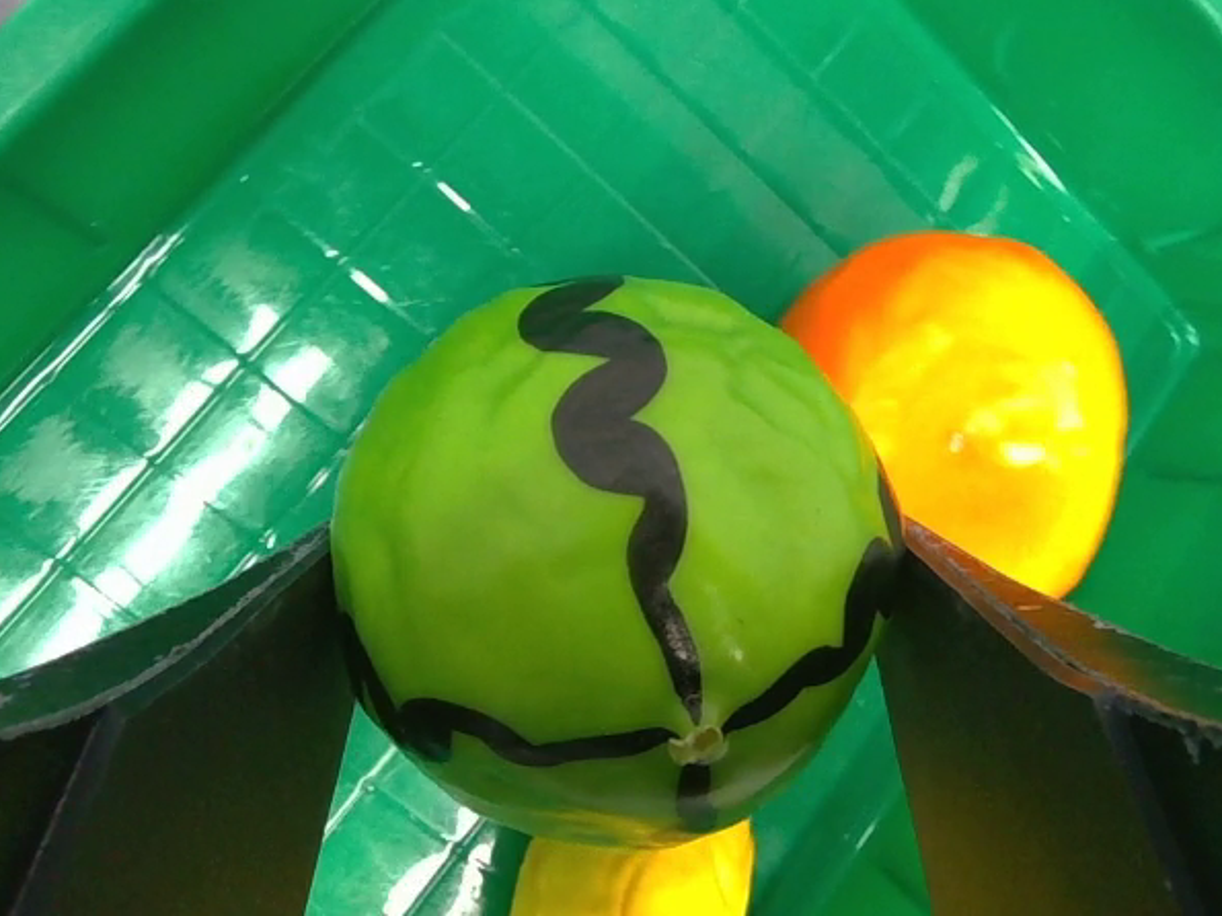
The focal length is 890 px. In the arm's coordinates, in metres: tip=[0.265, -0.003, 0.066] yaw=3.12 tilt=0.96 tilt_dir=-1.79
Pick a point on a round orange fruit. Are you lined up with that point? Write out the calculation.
Round orange fruit: pixel (953, 331)
Where the gripper would land, going straight down: (620, 536)
Gap right in the image ≈ 0.062 m
Gap up in the image ≈ 0.036 m
Image right, in the arm's axes = (cos(yaw), sin(yaw)) = (cos(3.12), sin(3.12)) = (-1.000, 0.022)
Image up, in the arm's axes = (-sin(yaw), cos(yaw)) = (-0.022, -1.000)
Move = gap right × image right + gap up × image up = 0.062 × (-1.000, 0.022) + 0.036 × (-0.022, -1.000) = (-0.063, -0.035) m
New position = tip + move = (0.265, -0.003) + (-0.063, -0.035) = (0.202, -0.038) m
Distance to move = √((-0.063)² + (-0.035)²) = 0.072 m
Lined up (within 0.02 m)? 0.072 ≥ 0.02, so no
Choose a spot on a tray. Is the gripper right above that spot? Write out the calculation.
Tray: pixel (294, 134)
Where the gripper would land, going straight down: (620, 536)
Gap right in the image ≈ -0.058 m
Gap up in the image ≈ 0.082 m
Image right, in the arm's axes = (cos(yaw), sin(yaw)) = (cos(3.12), sin(3.12)) = (-1.000, 0.022)
Image up, in the arm's axes = (-sin(yaw), cos(yaw)) = (-0.022, -1.000)
Move = gap right × image right + gap up × image up = -0.058 × (-1.000, 0.022) + 0.082 × (-0.022, -1.000) = (0.056, -0.083) m
New position = tip + move = (0.265, -0.003) + (0.056, -0.083) = (0.321, -0.086) m
Distance to move = √(0.056² + (-0.083)²) = 0.100 m
Lined up (within 0.02 m)? 0.100 ≥ 0.02, so no
